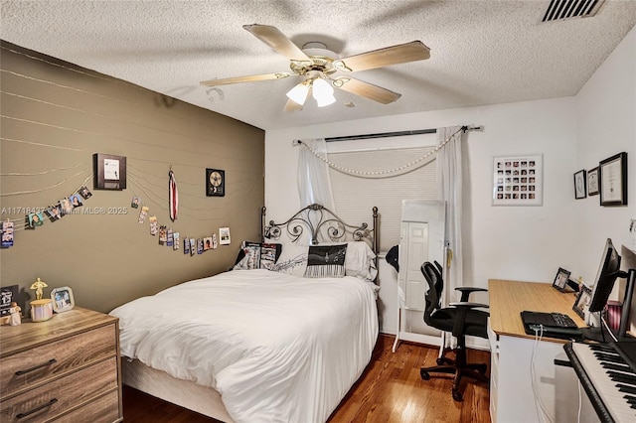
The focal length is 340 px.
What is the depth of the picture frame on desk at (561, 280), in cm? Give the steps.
Edge pixels: (565, 269), (558, 290)
Actual size ≈ 18.7 cm
Apparent size = √((565 − 558)² + (290 − 269)²) = 22 px
Distance from the camera = focal length × actual size / apparent size = 340 × 18.7 / 22 = 289.0 cm
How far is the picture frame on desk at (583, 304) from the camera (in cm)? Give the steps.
Edge pixels: (588, 287), (579, 316)
Actual size ≈ 18.8 cm
Apparent size = √((588 − 579)² + (316 − 287)²) = 30 px
Distance from the camera = focal length × actual size / apparent size = 340 × 18.8 / 30 = 213.1 cm
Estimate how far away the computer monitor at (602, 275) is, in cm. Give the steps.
Edge pixels: (611, 239), (590, 312)
Actual size ≈ 36.7 cm
Apparent size = √((611 − 590)² + (312 − 239)²) = 76 px
Distance from the camera = focal length × actual size / apparent size = 340 × 36.7 / 76 = 164.2 cm
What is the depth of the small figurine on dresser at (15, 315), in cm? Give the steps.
Edge pixels: (15, 302), (14, 325)
Actual size ≈ 13.8 cm
Apparent size = √((15 − 14)² + (325 − 302)²) = 23 px
Distance from the camera = focal length × actual size / apparent size = 340 × 13.8 / 23 = 204.0 cm
